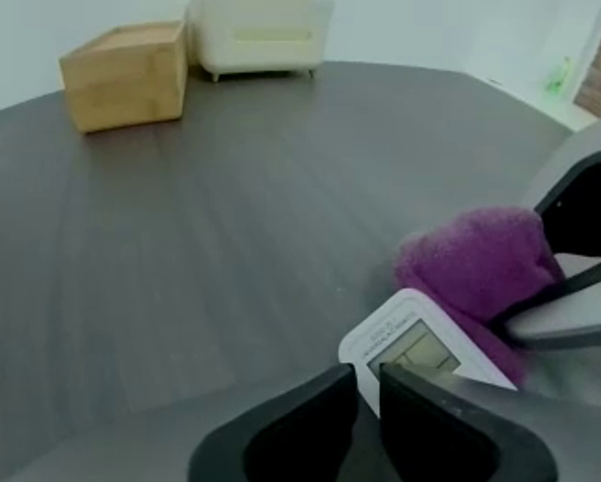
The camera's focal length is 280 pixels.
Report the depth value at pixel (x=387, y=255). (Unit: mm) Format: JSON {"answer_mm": 173}
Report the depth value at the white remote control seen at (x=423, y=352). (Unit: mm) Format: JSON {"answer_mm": 109}
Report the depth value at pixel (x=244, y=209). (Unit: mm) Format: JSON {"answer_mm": 197}
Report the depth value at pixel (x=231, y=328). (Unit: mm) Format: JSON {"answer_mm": 137}
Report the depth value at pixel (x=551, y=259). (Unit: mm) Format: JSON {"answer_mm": 82}
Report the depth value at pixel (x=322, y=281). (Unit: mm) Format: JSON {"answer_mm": 158}
